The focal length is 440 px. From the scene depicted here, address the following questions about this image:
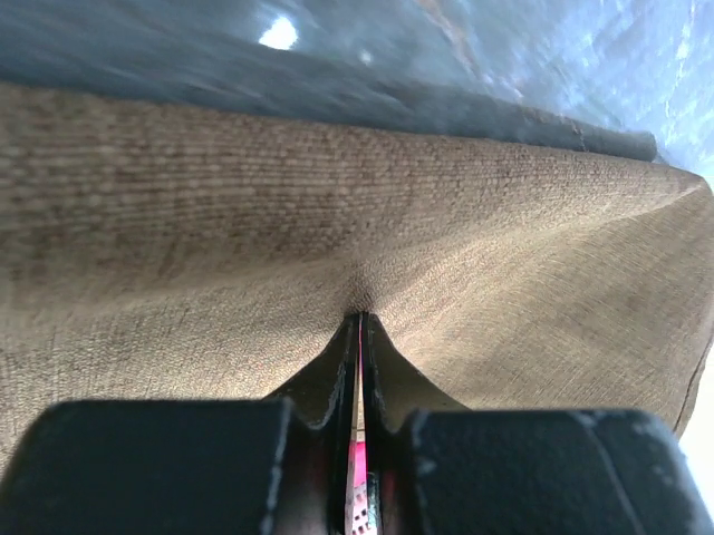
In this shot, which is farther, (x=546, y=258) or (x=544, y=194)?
(x=546, y=258)

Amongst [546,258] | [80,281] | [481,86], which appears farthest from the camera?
[546,258]

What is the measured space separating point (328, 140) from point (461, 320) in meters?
0.137

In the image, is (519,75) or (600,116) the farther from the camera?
(600,116)

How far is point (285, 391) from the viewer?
0.084m

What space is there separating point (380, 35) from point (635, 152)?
136mm

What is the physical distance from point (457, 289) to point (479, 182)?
0.241ft

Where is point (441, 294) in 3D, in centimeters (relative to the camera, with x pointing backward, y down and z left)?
(-15.9, 0.9, -2.8)

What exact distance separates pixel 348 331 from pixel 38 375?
7.1 cm

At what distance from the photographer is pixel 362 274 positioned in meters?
0.114

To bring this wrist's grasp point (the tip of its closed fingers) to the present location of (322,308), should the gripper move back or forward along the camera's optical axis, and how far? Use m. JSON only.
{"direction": "back", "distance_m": 0.029}

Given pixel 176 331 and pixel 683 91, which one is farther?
pixel 683 91

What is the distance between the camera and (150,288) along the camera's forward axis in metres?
0.071

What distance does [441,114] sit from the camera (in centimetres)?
8.2

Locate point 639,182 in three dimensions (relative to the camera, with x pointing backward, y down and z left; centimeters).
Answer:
(-14.9, -3.0, -9.5)

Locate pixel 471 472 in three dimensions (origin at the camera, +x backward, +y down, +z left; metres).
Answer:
(-0.031, 0.015, -0.008)

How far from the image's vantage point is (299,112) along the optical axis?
0.216 feet

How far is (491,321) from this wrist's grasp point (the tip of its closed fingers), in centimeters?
7.1

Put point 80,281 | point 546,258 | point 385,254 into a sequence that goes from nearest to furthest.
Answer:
point 80,281, point 385,254, point 546,258

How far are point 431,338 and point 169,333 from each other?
0.393 feet

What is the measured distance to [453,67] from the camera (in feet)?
0.241

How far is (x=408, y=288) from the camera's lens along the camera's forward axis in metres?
0.139

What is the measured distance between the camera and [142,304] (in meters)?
0.079

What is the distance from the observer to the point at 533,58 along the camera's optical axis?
3.25 inches

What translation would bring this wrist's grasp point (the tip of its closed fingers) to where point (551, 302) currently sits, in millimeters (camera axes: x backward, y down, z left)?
(-37, -4, -82)

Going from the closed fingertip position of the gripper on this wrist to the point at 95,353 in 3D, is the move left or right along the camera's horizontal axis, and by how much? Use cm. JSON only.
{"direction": "left", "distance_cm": 5.1}
